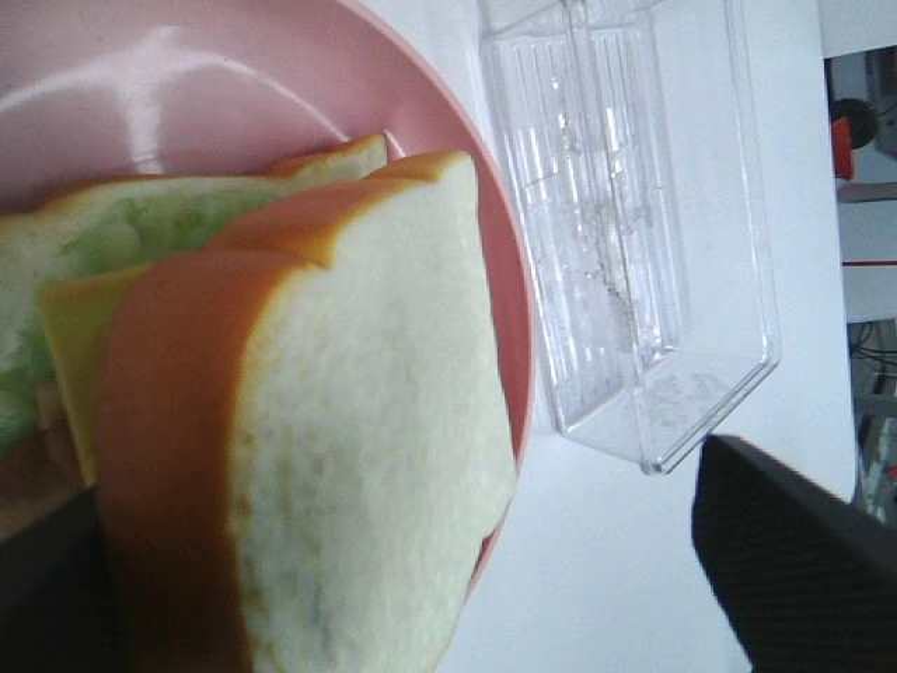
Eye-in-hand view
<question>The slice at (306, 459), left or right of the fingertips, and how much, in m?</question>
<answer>left by 0.018 m</answer>
